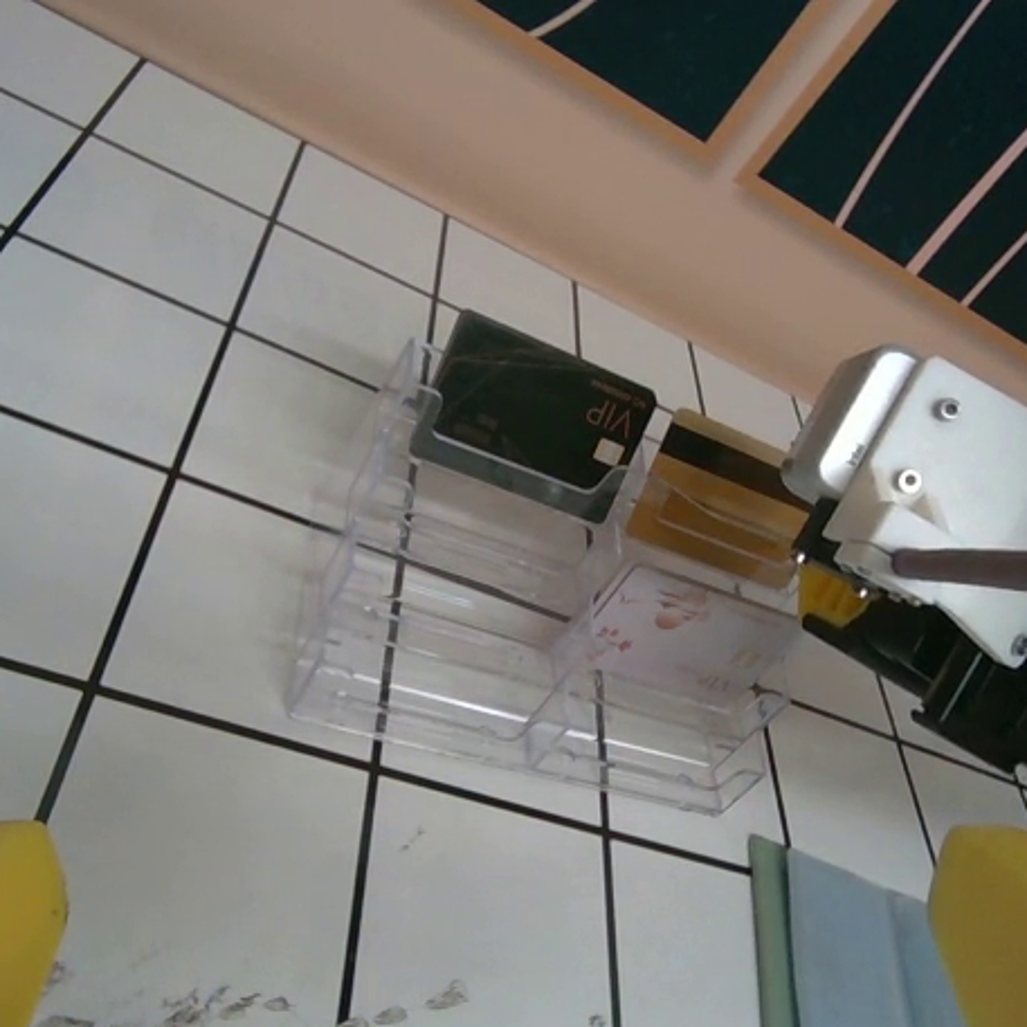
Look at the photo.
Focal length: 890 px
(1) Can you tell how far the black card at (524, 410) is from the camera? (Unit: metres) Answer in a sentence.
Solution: The black card at (524, 410) has a depth from the camera of 0.316 metres.
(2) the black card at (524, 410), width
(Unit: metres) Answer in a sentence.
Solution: The black card at (524, 410) has a width of 0.054 metres.
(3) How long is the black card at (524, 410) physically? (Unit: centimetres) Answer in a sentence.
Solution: In the real world, the longest dimension of the black card at (524, 410) is about 8.3 centimetres.
